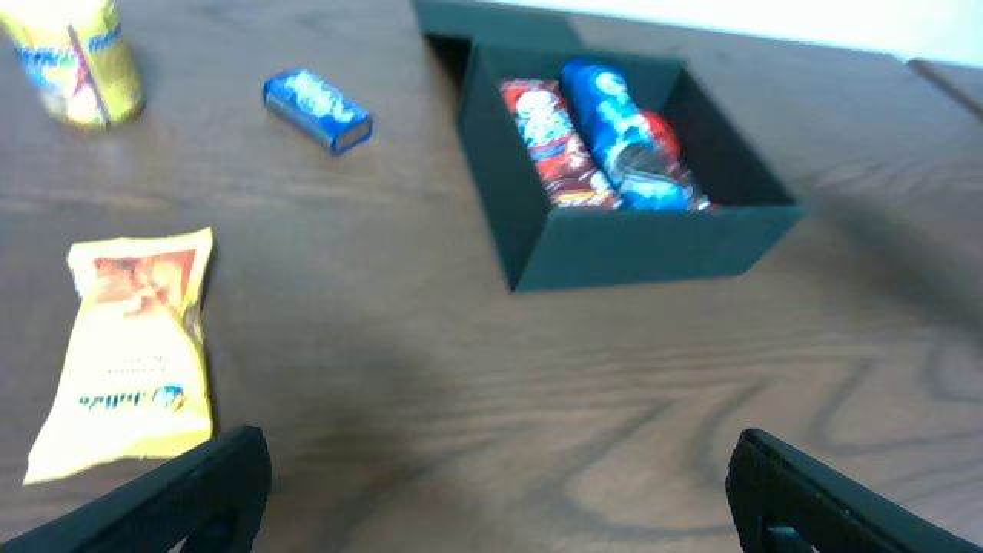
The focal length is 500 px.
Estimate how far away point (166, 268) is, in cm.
25.5
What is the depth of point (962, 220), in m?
0.564
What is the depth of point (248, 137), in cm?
36.4
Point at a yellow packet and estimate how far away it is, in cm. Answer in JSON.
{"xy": [131, 409], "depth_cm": 21.5}
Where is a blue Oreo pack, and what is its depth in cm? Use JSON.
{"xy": [301, 99], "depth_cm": 37.0}
